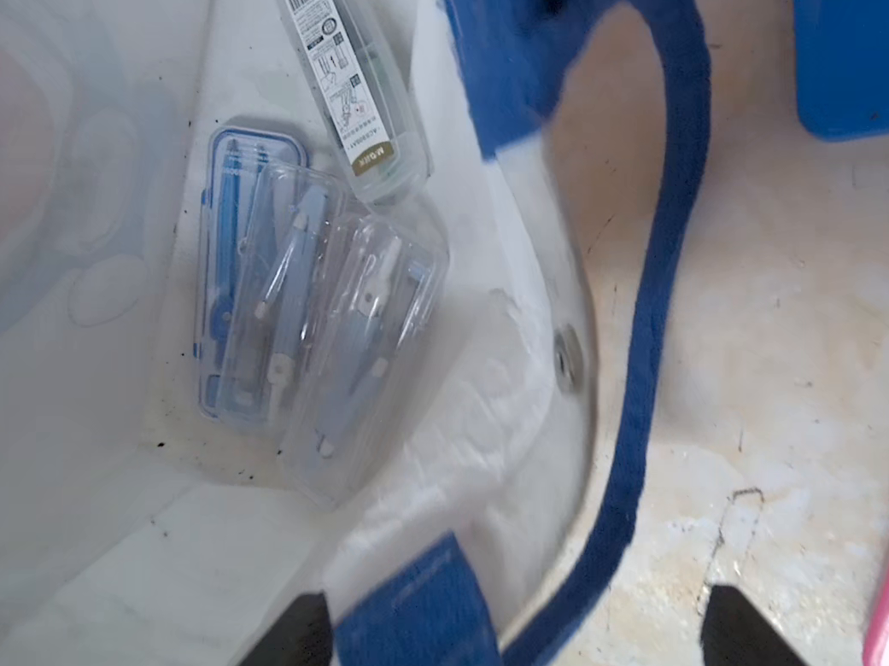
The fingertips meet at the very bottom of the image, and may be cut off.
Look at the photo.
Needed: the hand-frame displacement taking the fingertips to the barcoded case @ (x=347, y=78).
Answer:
Approximately 7.4 cm to the left, 5.9 cm up and 22.4 cm forward.
